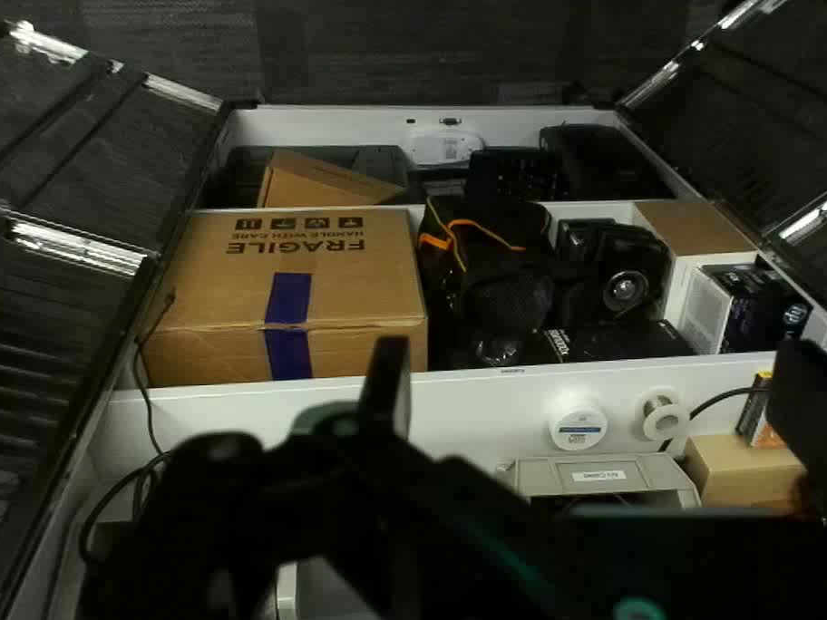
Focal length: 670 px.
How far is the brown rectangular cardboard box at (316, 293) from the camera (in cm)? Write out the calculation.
True size ≈ 29.4 cm
Opposite edges: (174, 300), (419, 289)
Size in pixels = √((419 − 174)² + (300 − 289)²) = 245 px
Distance = focal length × true size / size in pixels = 670 × 29.4 / 245 = 80.4 cm
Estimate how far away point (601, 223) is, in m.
1.035
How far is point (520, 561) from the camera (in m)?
0.077
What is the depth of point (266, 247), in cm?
91.1
